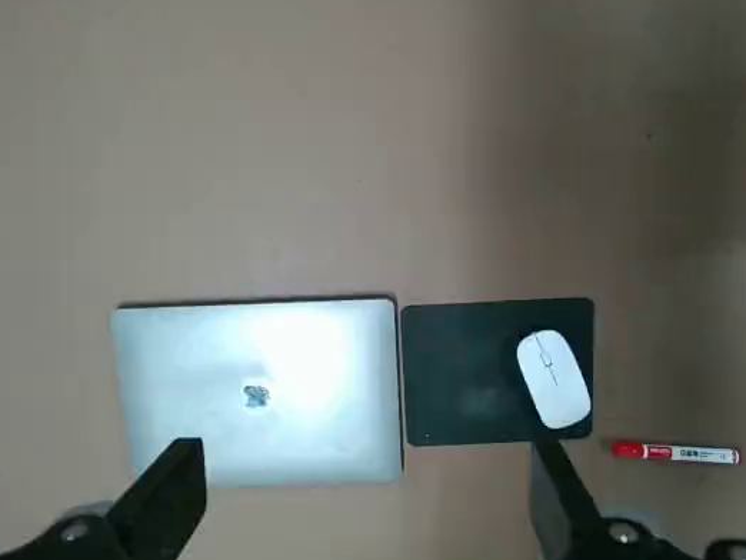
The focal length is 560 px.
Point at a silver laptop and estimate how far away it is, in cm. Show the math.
Position in the image: (286, 387)
Edge pixels: (121, 399), (397, 389)
Size in the image = sqrt((397 - 121)**2 + (399 - 389)**2) = 276 px
Actual size ~ 30.4 cm
Distance = focal length * actual size / size in the image = 560 * 30.4 / 276 = 61.7 cm
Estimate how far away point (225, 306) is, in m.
0.59
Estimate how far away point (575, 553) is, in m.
0.09
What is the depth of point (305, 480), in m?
0.62
